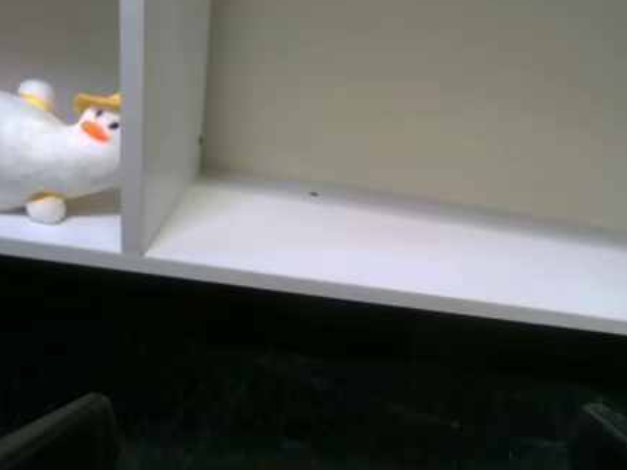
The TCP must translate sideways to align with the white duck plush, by twenty-one centimetres to the left.
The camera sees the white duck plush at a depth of twenty-eight centimetres.
